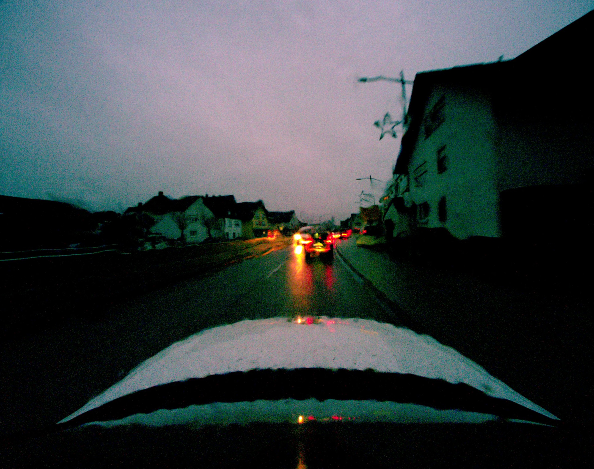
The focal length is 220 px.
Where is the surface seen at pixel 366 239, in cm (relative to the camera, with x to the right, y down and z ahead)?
(644, 61, 2195)

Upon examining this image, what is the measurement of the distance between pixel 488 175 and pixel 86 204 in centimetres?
2325

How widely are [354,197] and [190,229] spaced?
31.6 metres

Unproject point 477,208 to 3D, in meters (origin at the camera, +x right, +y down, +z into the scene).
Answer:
(7.92, -1.10, 10.00)

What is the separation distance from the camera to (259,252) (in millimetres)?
18834

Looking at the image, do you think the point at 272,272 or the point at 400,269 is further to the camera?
the point at 272,272

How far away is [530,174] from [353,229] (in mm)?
14801

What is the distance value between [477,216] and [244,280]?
34.3 ft

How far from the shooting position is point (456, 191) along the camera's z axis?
1163cm

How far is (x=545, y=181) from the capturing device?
27.7ft

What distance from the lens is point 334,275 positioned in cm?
802

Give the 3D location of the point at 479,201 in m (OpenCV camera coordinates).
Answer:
(7.92, -1.38, 9.86)

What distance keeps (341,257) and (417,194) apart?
8.74m

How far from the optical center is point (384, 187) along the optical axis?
2182 cm

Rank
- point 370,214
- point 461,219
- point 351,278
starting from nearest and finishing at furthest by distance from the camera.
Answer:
point 351,278, point 461,219, point 370,214

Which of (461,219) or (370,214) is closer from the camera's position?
(461,219)

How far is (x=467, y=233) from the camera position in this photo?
1088 centimetres

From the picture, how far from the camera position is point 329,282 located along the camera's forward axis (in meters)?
7.02

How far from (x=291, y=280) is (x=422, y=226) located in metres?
13.1

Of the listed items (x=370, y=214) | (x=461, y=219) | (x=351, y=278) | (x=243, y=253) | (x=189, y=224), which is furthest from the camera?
(x=189, y=224)

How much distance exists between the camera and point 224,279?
804cm

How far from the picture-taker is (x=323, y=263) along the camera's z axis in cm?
1303

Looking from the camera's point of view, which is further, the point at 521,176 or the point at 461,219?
the point at 461,219
